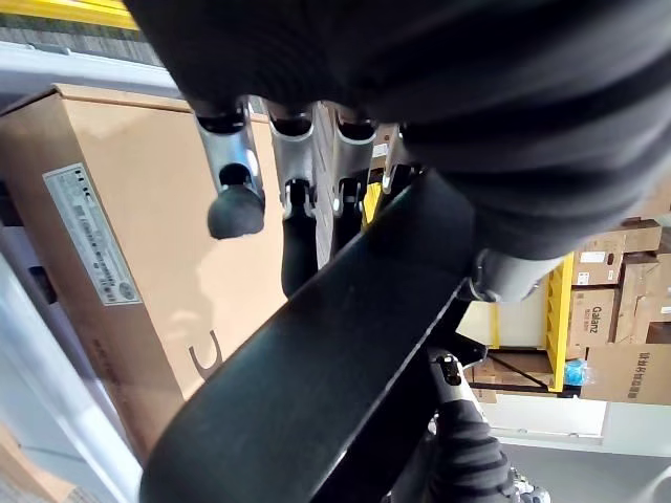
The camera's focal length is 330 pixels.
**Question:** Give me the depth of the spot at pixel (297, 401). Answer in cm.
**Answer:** 9 cm

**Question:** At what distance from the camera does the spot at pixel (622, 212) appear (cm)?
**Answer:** 7 cm

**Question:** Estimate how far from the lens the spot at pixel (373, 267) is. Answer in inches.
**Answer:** 5 in

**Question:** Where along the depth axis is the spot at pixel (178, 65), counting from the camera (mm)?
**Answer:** 82 mm

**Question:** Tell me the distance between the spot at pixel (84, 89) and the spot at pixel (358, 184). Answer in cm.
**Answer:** 24 cm

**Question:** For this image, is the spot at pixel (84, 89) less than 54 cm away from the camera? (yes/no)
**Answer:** yes

